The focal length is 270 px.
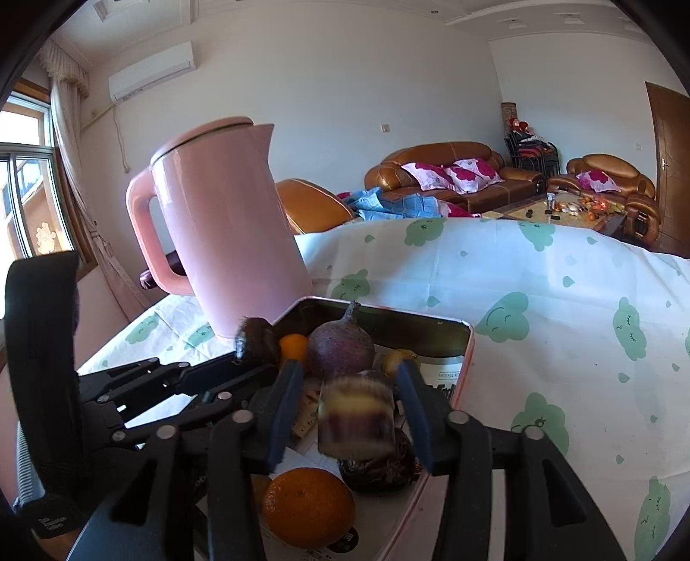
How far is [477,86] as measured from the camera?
99.91 inches

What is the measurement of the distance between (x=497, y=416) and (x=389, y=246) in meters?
0.22

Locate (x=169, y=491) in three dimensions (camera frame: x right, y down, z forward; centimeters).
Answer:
(-4.4, 4.8, 4.1)

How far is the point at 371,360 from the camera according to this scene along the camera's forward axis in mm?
178

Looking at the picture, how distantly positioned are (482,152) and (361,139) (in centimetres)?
159.8

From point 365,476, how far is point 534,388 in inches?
5.22

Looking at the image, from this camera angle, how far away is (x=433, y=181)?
2013 mm

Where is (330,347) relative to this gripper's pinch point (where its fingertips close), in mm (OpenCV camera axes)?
(-12, -4, 44)

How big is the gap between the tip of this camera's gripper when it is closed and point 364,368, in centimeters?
4.5

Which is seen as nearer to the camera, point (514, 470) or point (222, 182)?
point (514, 470)

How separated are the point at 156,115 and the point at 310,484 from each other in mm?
2608

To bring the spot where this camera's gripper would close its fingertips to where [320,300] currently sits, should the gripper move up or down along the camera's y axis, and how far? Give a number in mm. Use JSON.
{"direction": "up", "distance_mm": 33}

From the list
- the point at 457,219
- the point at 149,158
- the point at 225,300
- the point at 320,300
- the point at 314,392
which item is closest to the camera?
the point at 314,392

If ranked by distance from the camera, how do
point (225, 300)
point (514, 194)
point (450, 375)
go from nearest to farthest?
point (450, 375)
point (225, 300)
point (514, 194)

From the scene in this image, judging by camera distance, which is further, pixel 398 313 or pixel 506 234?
pixel 506 234

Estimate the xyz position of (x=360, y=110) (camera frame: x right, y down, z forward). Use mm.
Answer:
(132, -1870, 2170)

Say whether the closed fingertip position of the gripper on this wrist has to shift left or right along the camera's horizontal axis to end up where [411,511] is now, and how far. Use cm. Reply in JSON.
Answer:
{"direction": "right", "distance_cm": 2.5}

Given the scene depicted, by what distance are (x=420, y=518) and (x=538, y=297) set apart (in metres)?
0.21

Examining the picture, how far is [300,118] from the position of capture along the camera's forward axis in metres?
1.99

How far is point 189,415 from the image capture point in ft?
0.28

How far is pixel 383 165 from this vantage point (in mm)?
2343

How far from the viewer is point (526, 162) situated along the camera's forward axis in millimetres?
2681

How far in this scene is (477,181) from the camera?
214.5 cm

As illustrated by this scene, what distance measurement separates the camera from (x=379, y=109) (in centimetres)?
223.7

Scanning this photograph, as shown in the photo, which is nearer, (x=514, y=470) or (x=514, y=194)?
(x=514, y=470)

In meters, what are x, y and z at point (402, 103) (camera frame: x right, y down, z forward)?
(0.604, -2.123, 2.295)

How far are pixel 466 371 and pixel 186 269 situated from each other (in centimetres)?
27.8
